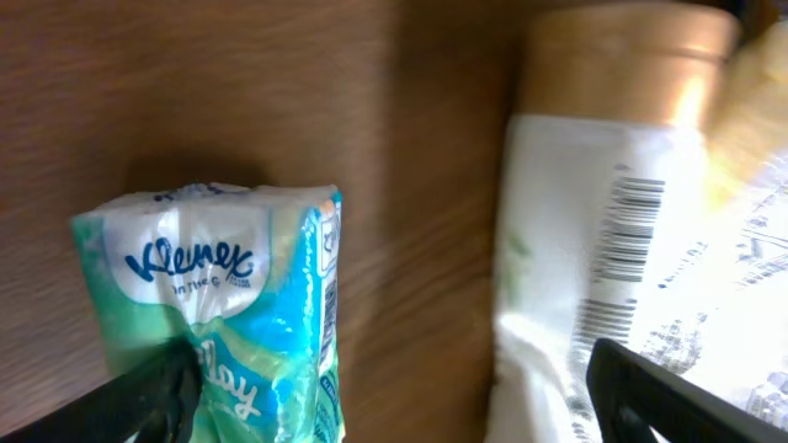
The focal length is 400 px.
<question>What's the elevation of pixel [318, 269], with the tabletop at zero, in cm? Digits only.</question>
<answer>3.6</answer>
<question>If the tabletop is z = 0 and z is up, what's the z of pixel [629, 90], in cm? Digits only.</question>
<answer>3.5</answer>
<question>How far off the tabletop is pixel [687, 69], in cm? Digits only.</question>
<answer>4.2</answer>
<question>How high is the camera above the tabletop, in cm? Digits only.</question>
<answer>11.1</answer>
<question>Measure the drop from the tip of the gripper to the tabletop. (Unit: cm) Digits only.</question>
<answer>3.6</answer>
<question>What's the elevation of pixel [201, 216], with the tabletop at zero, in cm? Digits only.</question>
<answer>2.9</answer>
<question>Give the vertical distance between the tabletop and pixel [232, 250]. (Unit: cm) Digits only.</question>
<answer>3.2</answer>
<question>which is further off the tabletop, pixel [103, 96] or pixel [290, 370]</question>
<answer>pixel [290, 370]</answer>
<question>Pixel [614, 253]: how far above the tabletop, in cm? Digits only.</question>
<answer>3.8</answer>
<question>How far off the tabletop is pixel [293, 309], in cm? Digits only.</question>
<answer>3.7</answer>
